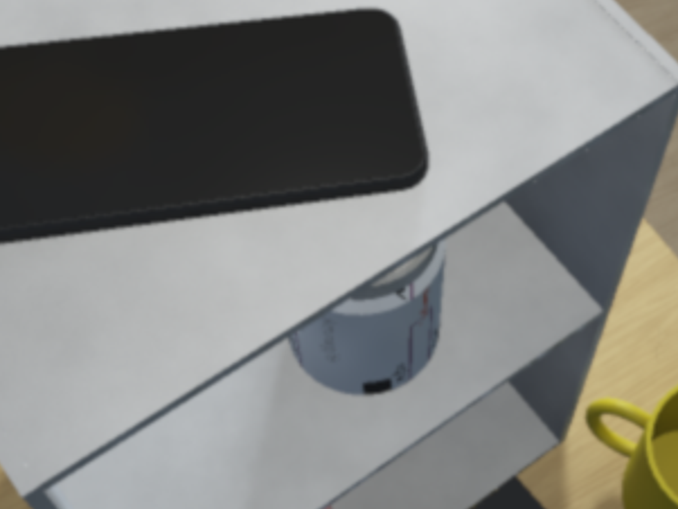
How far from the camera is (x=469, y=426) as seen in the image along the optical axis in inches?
29.46

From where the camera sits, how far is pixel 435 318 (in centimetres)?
53.8

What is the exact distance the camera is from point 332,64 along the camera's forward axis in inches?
16.84

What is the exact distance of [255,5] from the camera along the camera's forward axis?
17.84 inches

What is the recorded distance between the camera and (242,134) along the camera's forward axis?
0.413m

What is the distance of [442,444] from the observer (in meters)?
0.743

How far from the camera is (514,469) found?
73.2 centimetres
